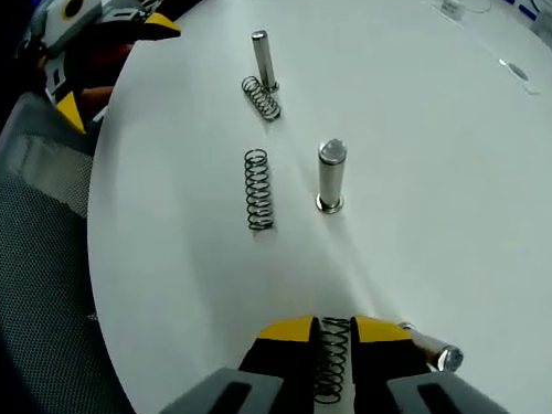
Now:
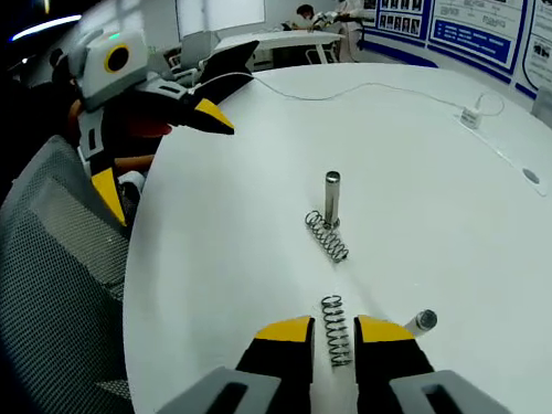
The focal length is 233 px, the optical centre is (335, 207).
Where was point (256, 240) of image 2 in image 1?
[196, 113]
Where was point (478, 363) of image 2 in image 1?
[433, 246]
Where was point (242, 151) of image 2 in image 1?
[196, 46]
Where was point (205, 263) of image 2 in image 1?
[151, 146]
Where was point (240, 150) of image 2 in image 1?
[194, 45]
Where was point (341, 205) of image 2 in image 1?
[284, 71]
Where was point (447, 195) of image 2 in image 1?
[408, 64]
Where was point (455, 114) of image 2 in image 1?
[435, 4]
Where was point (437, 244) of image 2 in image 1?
[388, 105]
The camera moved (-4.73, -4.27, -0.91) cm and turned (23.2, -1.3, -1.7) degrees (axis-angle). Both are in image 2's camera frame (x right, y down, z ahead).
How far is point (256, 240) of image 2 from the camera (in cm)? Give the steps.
In image 1: (196, 113)
Lens distortion: too large to triangulate
Estimated depth: about 20.0 cm
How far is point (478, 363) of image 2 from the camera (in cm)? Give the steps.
In image 1: (433, 246)
Lens distortion: too large to triangulate
Estimated depth: about 12.6 cm
